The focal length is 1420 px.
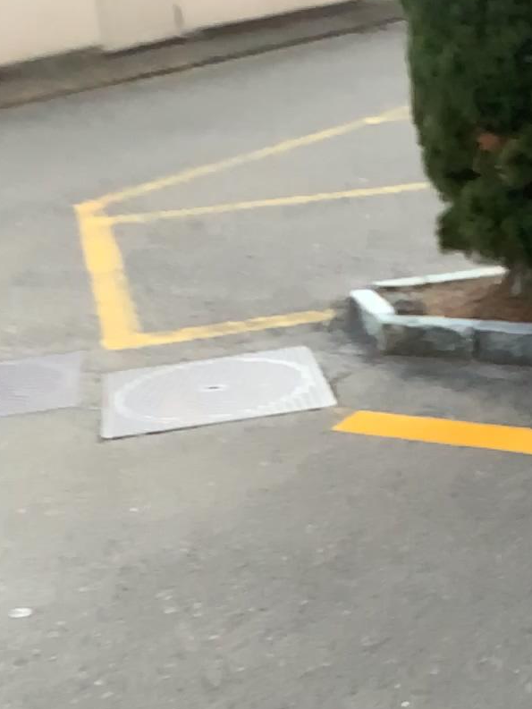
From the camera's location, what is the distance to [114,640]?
2.99m

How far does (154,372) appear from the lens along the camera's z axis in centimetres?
467

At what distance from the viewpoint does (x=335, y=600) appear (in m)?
3.02

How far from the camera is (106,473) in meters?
3.90

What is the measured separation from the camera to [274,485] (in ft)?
12.0

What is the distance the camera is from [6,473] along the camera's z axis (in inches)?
157

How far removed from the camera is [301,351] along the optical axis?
4.71m
